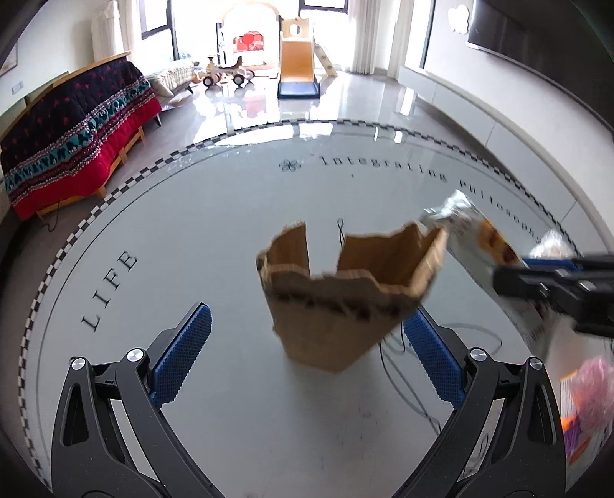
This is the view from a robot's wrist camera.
Question: Between the spot at pixel (200, 97) and the spot at pixel (373, 359), which is at greater depth?
Answer: The spot at pixel (200, 97).

Question: Between the spot at pixel (299, 430) and the spot at pixel (321, 200), which is at greater depth?
Answer: The spot at pixel (321, 200).

Question: Between the spot at pixel (289, 184) and the spot at pixel (426, 325), which is at greater depth?
Answer: The spot at pixel (289, 184).

Question: I'd like the distance from the camera to the spot at pixel (276, 290).
Answer: 69 millimetres.

Question: Checking: how far is the spot at pixel (373, 359) from the spot at pixel (200, 97)?
Answer: 2473 millimetres.

Question: Please give distance of the spot at pixel (426, 325) from the spot at pixel (289, 184).
Answer: 178 millimetres.

Question: Please estimate how far the spot at pixel (299, 430) lies from the spot at pixel (276, 290).
Answer: 91 millimetres.

